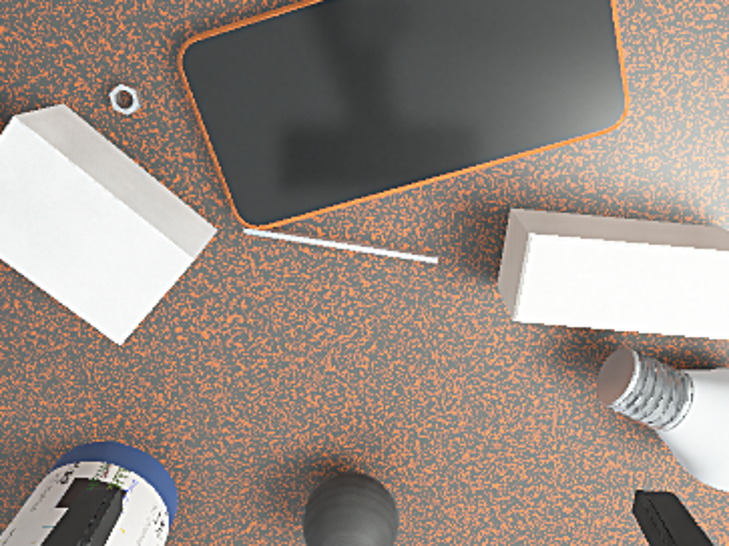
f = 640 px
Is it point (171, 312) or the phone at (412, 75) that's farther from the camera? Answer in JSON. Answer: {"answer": "point (171, 312)"}
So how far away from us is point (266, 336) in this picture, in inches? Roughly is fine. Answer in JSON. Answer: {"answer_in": 11}
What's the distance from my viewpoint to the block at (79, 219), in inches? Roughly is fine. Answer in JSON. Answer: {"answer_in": 9}
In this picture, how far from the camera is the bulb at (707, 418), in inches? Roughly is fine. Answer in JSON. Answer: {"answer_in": 9}
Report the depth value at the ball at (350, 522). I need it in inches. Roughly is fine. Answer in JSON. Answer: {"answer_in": 10}
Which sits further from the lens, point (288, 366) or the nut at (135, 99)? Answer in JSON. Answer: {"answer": "point (288, 366)"}
